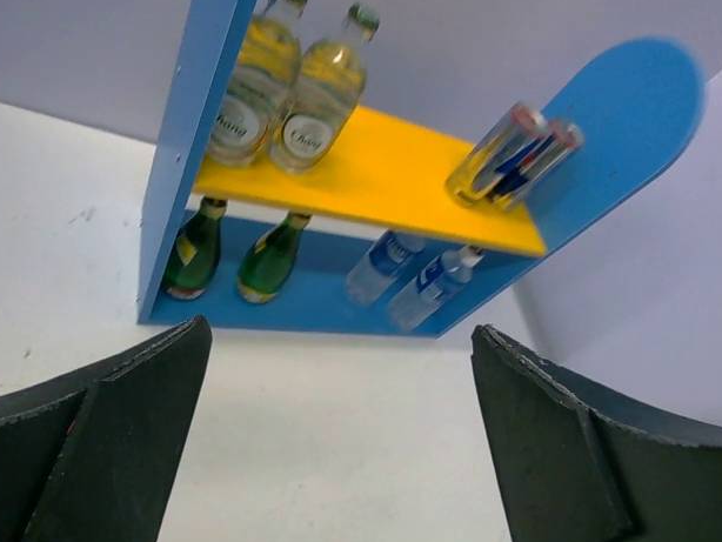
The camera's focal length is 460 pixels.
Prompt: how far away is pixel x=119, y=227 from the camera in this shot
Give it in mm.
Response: 650 mm

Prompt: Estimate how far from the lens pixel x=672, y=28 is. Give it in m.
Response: 0.744 m

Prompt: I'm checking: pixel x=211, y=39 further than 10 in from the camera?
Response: yes

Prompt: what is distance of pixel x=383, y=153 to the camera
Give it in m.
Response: 0.583 m

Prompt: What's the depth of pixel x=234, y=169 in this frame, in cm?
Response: 44.0 cm

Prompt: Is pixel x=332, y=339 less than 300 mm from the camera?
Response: no

